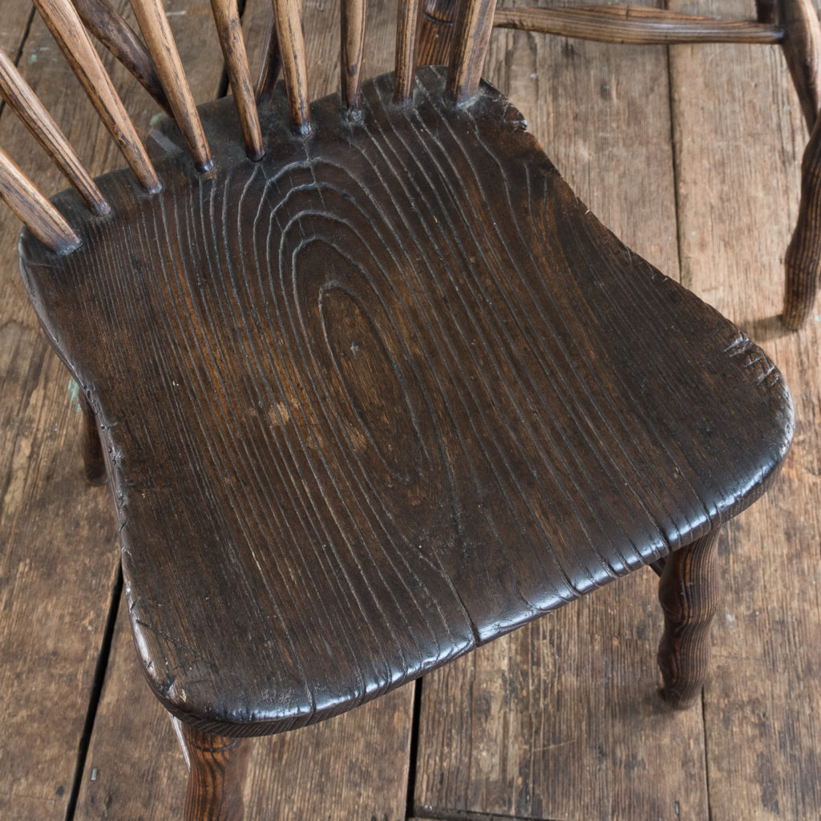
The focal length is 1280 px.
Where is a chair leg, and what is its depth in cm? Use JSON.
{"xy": [688, 618], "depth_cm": 102.8}
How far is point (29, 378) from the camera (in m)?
1.341
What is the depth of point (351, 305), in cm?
92.5
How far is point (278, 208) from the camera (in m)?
0.959
